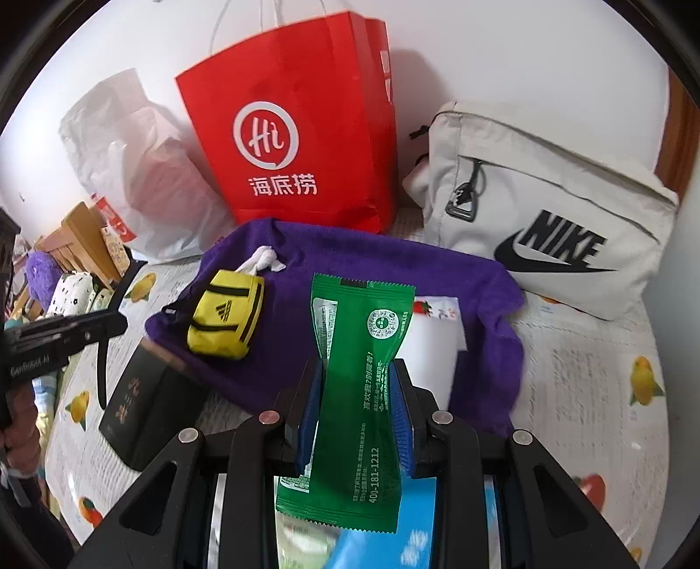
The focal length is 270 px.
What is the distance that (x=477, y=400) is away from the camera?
17.9 centimetres

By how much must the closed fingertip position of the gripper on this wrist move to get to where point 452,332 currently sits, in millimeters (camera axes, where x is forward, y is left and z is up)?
(77, -77, 9)

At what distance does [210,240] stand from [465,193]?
1.175ft

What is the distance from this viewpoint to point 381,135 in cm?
24.9

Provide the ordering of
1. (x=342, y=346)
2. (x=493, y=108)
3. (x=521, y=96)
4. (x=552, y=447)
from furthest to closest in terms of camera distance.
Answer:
1. (x=521, y=96)
2. (x=493, y=108)
3. (x=552, y=447)
4. (x=342, y=346)

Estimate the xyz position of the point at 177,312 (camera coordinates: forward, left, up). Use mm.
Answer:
(252, 197, -16)

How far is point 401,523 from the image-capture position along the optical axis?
111mm

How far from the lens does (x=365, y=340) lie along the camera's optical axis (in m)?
0.125

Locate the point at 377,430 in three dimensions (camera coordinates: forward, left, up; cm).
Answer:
(10.5, -0.9, -5.6)

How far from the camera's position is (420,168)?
285 mm

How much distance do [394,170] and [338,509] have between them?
0.350m

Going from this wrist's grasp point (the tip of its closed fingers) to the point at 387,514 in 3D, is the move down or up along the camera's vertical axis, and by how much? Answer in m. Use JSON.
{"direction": "down", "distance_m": 0.059}

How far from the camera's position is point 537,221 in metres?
0.205

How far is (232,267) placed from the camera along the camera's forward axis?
1.063 feet

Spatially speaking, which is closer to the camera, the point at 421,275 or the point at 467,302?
the point at 467,302

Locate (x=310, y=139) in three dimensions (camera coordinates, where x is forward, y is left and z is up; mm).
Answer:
(233, 45, 157)

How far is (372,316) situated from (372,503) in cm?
8.8

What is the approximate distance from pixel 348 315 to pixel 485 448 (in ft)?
0.282

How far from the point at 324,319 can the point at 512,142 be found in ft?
0.773

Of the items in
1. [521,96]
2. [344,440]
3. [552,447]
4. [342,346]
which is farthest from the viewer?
[521,96]

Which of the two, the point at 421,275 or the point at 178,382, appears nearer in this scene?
the point at 178,382

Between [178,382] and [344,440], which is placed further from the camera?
[178,382]

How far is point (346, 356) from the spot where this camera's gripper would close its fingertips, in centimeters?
1.4

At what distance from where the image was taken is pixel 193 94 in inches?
8.03

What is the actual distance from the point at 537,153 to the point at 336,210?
22.8cm

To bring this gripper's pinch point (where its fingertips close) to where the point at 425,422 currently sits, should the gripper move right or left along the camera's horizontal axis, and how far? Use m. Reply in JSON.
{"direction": "right", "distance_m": 0.020}

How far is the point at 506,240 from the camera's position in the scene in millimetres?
230
